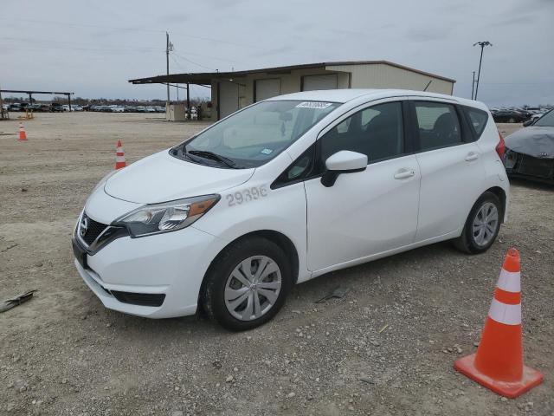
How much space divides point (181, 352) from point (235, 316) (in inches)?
16.6

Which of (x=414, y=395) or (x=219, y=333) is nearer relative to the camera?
(x=414, y=395)

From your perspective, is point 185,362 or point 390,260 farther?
point 390,260

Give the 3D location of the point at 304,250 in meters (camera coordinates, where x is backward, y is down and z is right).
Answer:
(-3.39, 0.31, 0.20)

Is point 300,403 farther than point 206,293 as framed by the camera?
No

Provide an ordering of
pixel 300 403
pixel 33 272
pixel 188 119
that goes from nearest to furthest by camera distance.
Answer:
pixel 300 403 → pixel 33 272 → pixel 188 119

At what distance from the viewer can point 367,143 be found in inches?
150

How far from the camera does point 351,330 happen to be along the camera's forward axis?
3332 mm

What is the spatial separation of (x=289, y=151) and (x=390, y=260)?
1.94 metres

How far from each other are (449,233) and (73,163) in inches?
362

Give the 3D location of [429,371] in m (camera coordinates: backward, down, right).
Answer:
(-2.87, 1.03, 0.96)

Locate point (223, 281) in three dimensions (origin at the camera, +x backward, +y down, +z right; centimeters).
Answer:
(-302, 48, -35)

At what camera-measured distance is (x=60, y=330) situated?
3236mm

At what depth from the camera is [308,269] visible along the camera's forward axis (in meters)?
3.49

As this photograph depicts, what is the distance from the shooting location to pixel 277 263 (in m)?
3.26

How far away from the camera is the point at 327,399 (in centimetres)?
261

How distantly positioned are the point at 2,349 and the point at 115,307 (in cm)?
79

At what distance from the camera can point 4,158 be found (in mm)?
11383

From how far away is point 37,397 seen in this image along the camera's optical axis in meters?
2.58

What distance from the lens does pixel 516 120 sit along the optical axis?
4503 centimetres

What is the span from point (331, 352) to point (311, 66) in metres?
22.8

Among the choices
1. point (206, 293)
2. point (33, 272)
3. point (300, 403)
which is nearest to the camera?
point (300, 403)

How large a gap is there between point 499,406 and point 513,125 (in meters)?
41.6
